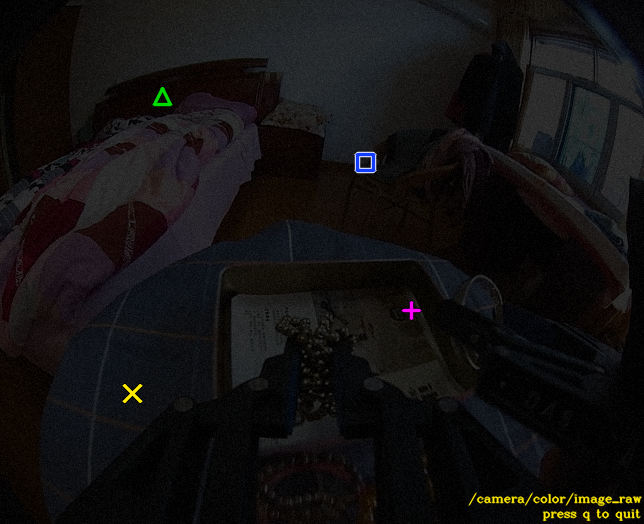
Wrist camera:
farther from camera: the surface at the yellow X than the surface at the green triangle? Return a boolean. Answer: false
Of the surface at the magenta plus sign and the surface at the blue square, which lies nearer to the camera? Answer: the surface at the magenta plus sign
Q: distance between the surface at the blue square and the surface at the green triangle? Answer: around 205.6 centimeters
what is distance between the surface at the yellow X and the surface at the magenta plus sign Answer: around 27.9 centimeters
